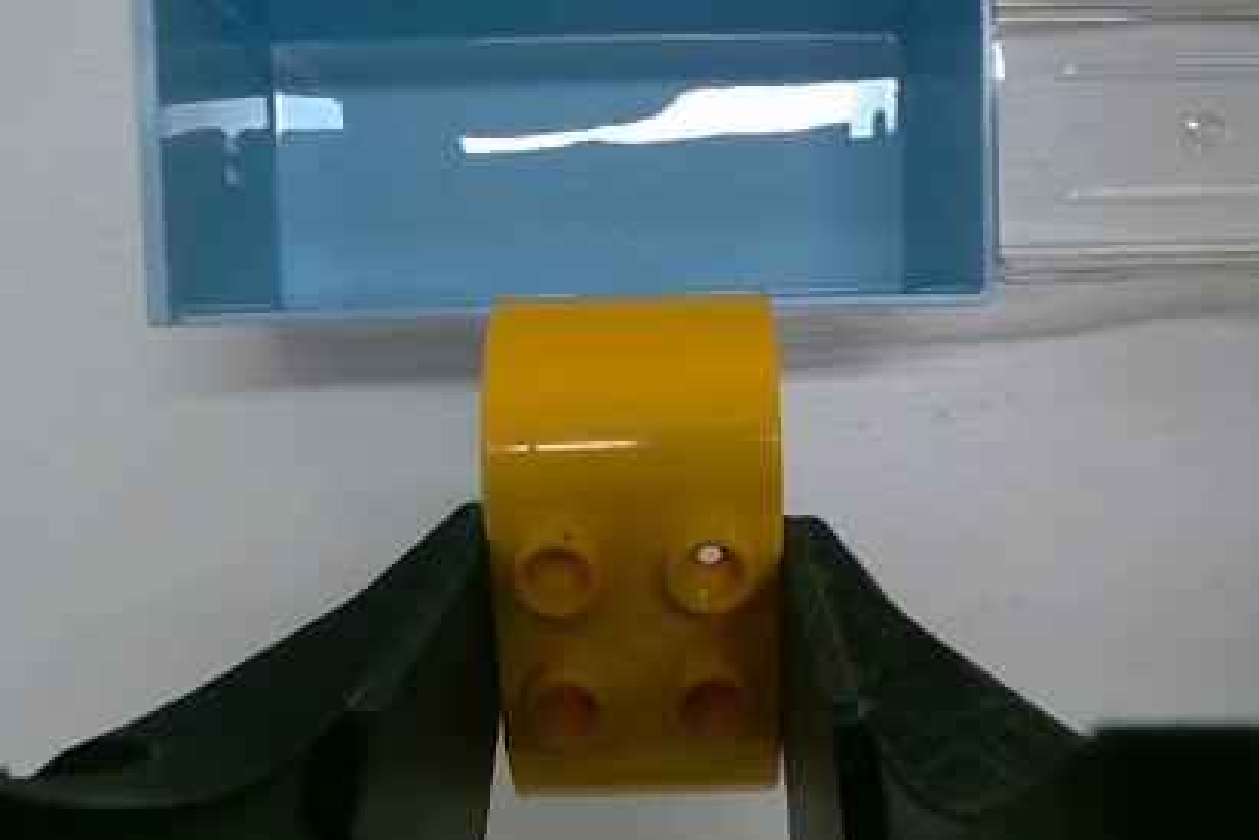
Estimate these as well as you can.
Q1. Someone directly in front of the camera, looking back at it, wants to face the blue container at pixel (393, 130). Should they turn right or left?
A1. Right.

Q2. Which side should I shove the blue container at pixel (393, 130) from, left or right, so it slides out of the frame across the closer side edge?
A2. Right.

